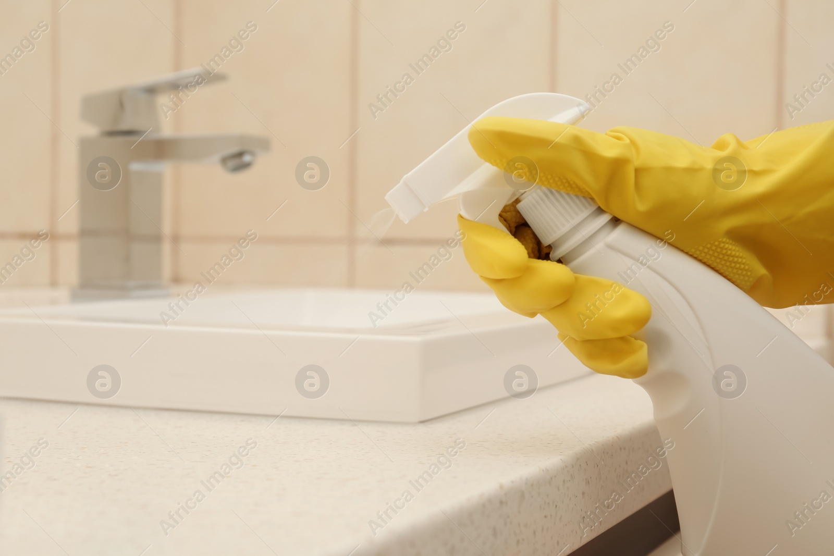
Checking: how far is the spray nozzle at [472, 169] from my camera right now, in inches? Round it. It's roughly 19 inches from the lens.
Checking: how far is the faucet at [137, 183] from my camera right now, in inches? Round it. It's roughly 33 inches from the lens.
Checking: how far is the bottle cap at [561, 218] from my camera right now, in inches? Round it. It's roughly 19 inches from the lens.
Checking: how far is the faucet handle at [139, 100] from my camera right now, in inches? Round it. It's roughly 32 inches from the lens.
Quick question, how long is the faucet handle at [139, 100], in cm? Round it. close to 10 centimetres
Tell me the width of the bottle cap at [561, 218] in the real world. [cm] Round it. Best guess: 4 centimetres.
